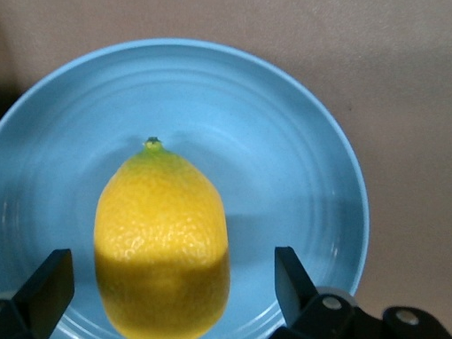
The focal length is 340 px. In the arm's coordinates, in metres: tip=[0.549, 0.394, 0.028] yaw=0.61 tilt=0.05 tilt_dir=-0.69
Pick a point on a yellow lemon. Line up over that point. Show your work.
Yellow lemon: at (161, 250)
Spot straight below the gripper: (174, 252)
Offset right in the image ≈ -0.004 m
Offset up in the image ≈ 0.019 m
Image right, in the arm's axes = (cos(yaw), sin(yaw)) = (cos(0.61), sin(0.61)) = (0.820, 0.573)
Image up, in the arm's axes = (-sin(yaw), cos(yaw)) = (-0.573, 0.820)
Move = offset right × image right + offset up × image up = -0.004 × (0.820, 0.573) + 0.019 × (-0.573, 0.820) = (-0.014, 0.013) m
Target = tip + move = (0.549, 0.394) + (-0.014, 0.013) = (0.535, 0.407) m
Distance to move = √((-0.014)² + 0.013²) = 0.019 m
Lined up before moving (within 0.02 m)? 0.019 < 0.02, so yes
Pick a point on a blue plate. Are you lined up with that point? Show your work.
Blue plate: at (284, 144)
Spot straight below the gripper: (174, 252)
Offset right in the image ≈ 0.054 m
Offset up in the image ≈ 0.049 m
Image right, in the arm's axes = (cos(yaw), sin(yaw)) = (cos(0.61), sin(0.61)) = (0.820, 0.573)
Image up, in the arm's axes = (-sin(yaw), cos(yaw)) = (-0.573, 0.820)
Move = offset right × image right + offset up × image up = 0.054 × (0.820, 0.573) + 0.049 × (-0.573, 0.820) = (0.016, 0.071) m
Target = tip + move = (0.549, 0.394) + (0.016, 0.071) = (0.565, 0.465) m
Distance to move = √(0.016² + 0.071²) = 0.073 m
Lined up (within 0.02 m)? 0.073 ≥ 0.02, so no
